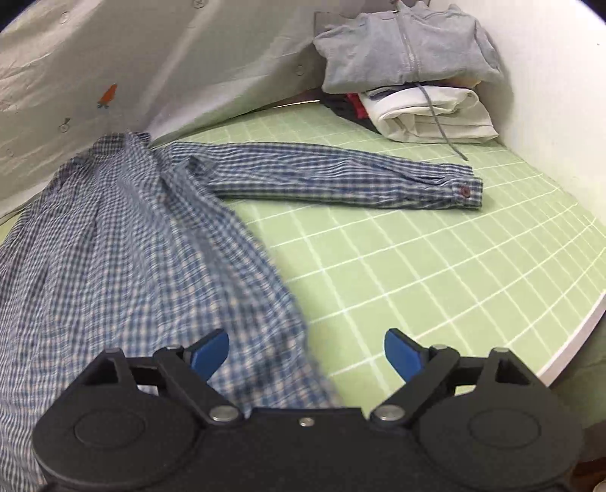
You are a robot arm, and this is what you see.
Measured in 3D, the distance from the spot at pixel <179, 49> to the spot at pixel <472, 97> is 21.7 inches.
The direct distance between the spot at pixel <361, 234> and the spot at pixel <245, 37> works out to 18.3 inches.
A string stretched from the spot at pixel <249, 194> to the spot at pixel <363, 259> would measure 6.3 inches.
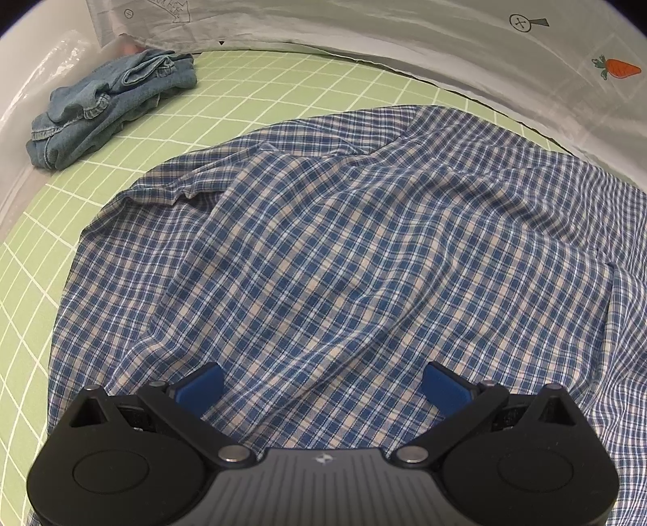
Measured in 3D, the distance from the spot at pixel <379, 409> to the spot at pixel <100, 190> is 11.8 inches.
The direct distance between the spot at pixel <530, 179> and the spot at pixel <126, 509> works out to 11.1 inches.
A string stretched from the spot at pixel <367, 210> to the spot at pixel <508, 207> would measure 3.9 inches.
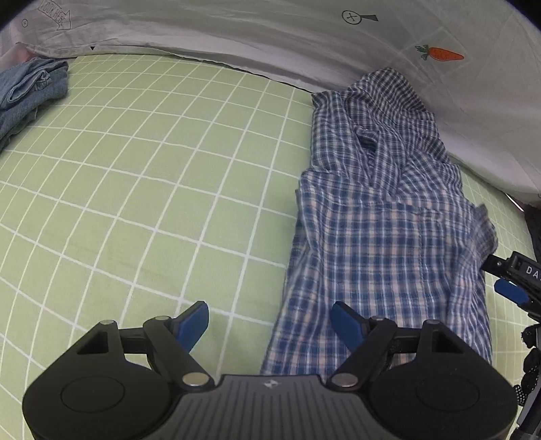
Measured in 3D, the distance from the spot at pixel <193, 51> to the spot at pixel <320, 107> is 9.3 inches.
The direct distance between the spot at pixel <447, 175> and the spot at pixel <438, 225> works out to 6.9 inches.
A string stretched from the spot at pixel <272, 173> to the spot at pixel <460, 176> would measure 12.0 inches.
